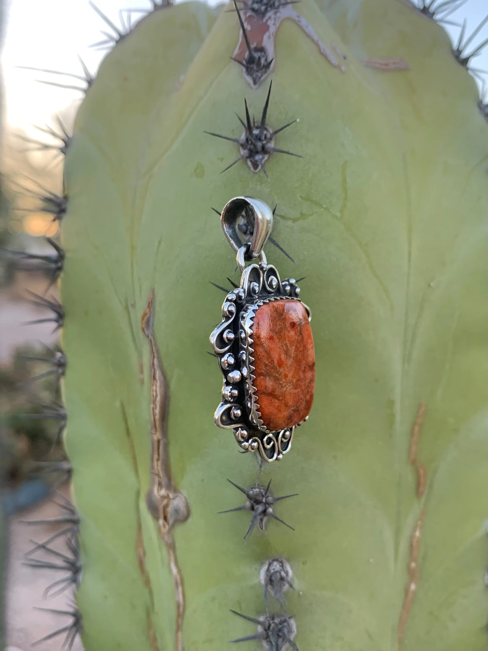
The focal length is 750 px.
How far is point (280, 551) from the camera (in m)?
0.158
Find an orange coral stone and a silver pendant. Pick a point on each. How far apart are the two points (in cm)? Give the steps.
Orange coral stone: at (283, 364), depth ~ 14.8 cm
Silver pendant: at (263, 343), depth ~ 14.6 cm
Gap across the image ~ 0.6 cm
Depth gap = 14.8 - 14.6 = 0.2 cm
Total distance = sqrt(gap across the image**2 + depth gap**2) = sqrt(0.6**2 + 0.2**2) = 0.6 cm
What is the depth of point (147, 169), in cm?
17.2
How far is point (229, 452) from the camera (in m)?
0.161
